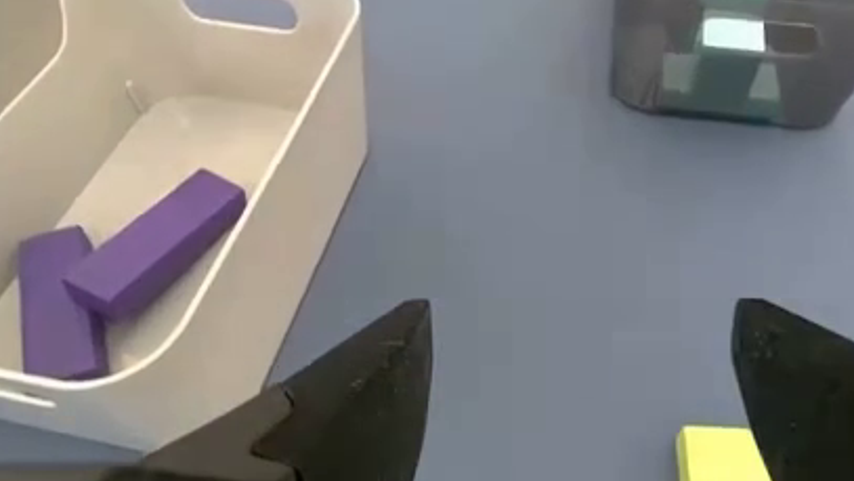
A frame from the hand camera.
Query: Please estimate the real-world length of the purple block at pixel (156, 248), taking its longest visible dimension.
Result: Roughly 75 millimeters.
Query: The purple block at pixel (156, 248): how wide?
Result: Roughly 30 millimeters.
